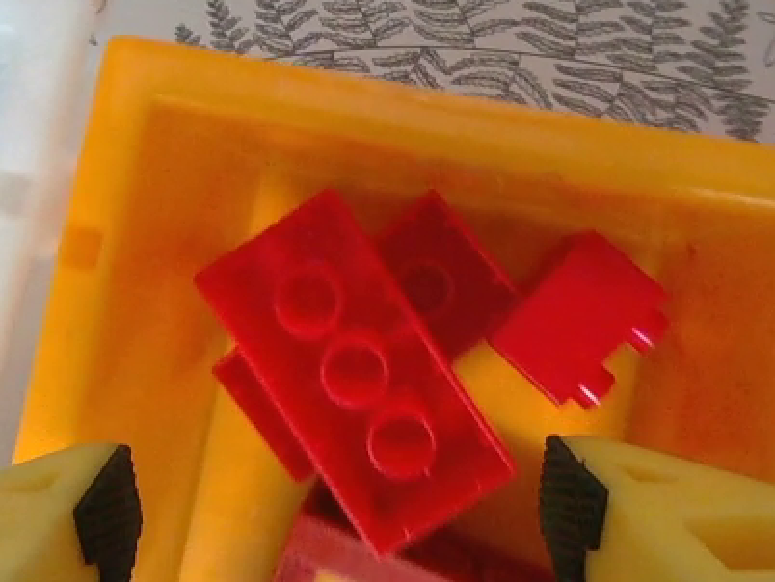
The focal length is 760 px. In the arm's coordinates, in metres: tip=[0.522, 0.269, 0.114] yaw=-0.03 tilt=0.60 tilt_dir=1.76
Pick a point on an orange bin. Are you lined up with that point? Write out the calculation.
Orange bin: pixel (151, 228)
Going straight down, the gripper lands at: (374, 414)
Error right in the picture ≈ -0.035 m
Error up in the picture ≈ 0.034 m
Picture right, in the arm's axes = (cos(yaw), sin(yaw)) = (cos(-0.03), sin(-0.03)) = (1.000, -0.030)
Picture up, in the arm's axes = (-sin(yaw), cos(yaw)) = (0.030, 1.000)
Move = error right · picture right + error up · picture up = -0.035 · (1.000, -0.030) + 0.034 · (0.030, 1.000) = (-0.034, 0.035) m
New position = tip + move = (0.522, 0.269) + (-0.034, 0.035) = (0.488, 0.304) m
Distance to move = √((-0.034)² + 0.035²) = 0.049 m
Lined up (within 0.02 m)? 0.049 ≥ 0.02, so no
